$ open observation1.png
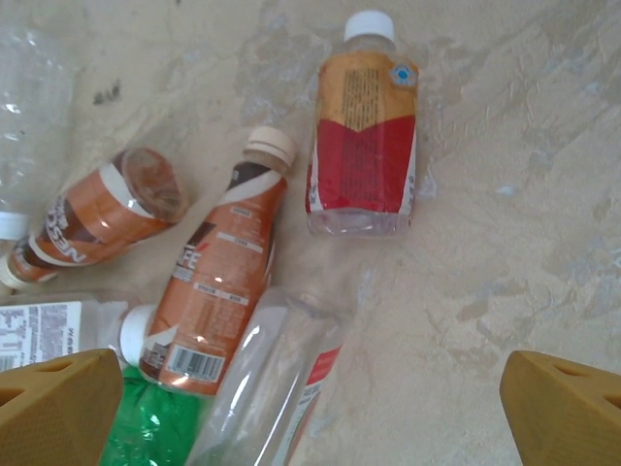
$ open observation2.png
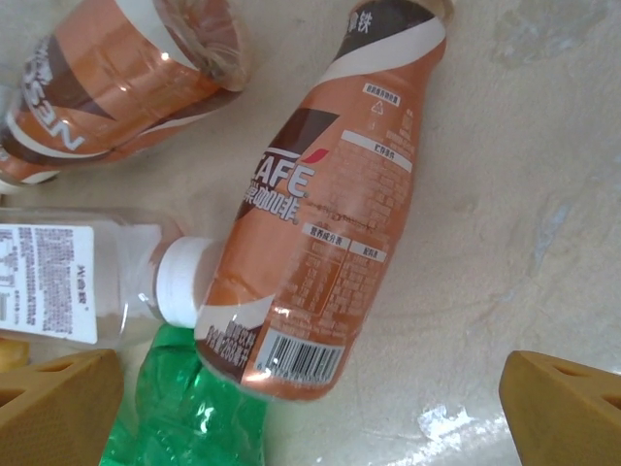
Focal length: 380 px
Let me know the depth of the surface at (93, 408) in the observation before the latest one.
84 mm
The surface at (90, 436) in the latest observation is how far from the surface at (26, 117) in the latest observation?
140 mm
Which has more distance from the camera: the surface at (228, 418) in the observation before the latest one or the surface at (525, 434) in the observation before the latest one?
The surface at (228, 418) in the observation before the latest one
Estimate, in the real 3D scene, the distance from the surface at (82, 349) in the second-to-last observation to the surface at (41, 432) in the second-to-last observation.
206 mm
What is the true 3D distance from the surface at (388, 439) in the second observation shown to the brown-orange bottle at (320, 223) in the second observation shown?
116 mm
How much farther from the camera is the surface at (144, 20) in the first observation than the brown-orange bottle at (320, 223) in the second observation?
211 mm
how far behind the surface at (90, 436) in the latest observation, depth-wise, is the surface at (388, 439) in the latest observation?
89 mm
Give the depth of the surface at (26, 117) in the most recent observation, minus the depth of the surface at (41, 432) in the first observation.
91 mm
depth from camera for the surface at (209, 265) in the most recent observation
156 mm
